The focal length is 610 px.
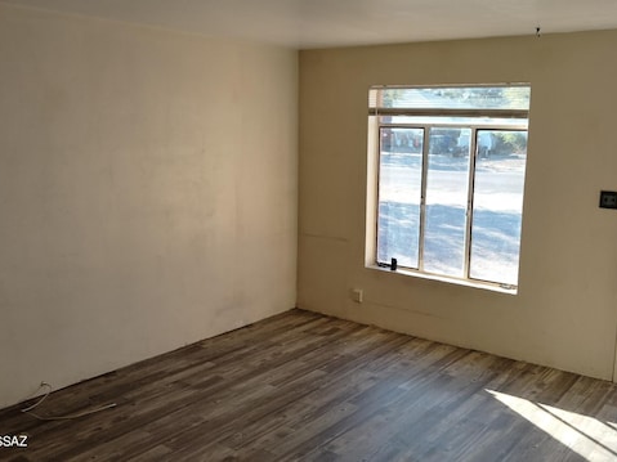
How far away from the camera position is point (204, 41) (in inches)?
175

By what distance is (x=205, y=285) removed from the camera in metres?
4.73

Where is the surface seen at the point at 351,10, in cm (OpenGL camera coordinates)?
(23, 121, -331)

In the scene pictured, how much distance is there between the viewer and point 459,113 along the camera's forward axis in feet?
14.6

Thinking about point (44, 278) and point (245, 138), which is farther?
point (245, 138)

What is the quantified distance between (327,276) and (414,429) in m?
2.15

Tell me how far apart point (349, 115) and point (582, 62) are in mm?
1857

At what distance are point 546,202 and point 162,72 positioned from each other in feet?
9.12

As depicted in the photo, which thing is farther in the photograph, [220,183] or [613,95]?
[220,183]

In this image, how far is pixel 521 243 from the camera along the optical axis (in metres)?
4.23

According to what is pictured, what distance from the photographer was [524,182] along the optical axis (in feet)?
13.6

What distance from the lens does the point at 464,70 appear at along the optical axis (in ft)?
14.1

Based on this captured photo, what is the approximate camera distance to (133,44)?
4.02m

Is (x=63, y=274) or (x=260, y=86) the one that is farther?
(x=260, y=86)

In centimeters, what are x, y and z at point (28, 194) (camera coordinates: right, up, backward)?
(-161, 21, -360)

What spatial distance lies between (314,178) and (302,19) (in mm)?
1826

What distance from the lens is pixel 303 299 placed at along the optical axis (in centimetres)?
556

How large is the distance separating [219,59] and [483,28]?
6.38 feet

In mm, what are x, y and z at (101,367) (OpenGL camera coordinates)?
(-1367, -903, -4098)

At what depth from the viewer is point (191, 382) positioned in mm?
3995

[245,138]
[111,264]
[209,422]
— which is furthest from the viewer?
[245,138]

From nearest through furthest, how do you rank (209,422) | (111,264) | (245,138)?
(209,422) < (111,264) < (245,138)

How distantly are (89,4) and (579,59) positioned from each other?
9.78ft
